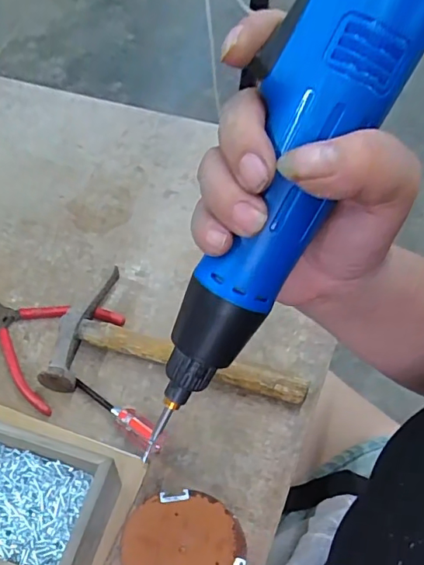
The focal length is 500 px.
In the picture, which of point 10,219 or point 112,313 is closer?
point 112,313

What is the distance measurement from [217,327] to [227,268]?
0.083ft

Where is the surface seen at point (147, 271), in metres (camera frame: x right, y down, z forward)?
(-0.072, -0.006, 0.550)

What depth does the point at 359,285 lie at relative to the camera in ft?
0.811

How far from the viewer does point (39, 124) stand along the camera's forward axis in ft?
2.283

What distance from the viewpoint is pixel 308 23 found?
20.5cm

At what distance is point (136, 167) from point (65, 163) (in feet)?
0.281

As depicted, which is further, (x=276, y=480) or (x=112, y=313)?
(x=112, y=313)

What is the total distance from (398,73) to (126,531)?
25.7 cm

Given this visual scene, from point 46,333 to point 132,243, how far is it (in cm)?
14.2

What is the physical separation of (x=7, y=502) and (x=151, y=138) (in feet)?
1.592

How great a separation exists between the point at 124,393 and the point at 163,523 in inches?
6.98

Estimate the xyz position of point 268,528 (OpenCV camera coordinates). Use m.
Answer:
(0.046, 0.200, 0.377)

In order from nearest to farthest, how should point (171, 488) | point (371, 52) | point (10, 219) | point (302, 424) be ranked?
point (371, 52) → point (171, 488) → point (302, 424) → point (10, 219)

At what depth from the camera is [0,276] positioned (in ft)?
1.750

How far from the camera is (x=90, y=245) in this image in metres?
0.567

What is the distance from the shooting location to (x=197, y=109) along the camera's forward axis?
1990mm

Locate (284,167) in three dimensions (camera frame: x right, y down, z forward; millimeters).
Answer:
(23, -36, 198)

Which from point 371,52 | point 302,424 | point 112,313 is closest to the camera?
point 371,52

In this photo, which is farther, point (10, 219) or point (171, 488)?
point (10, 219)

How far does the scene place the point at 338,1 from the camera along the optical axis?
20.1cm

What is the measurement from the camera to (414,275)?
0.275 meters

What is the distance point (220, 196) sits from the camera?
213 millimetres
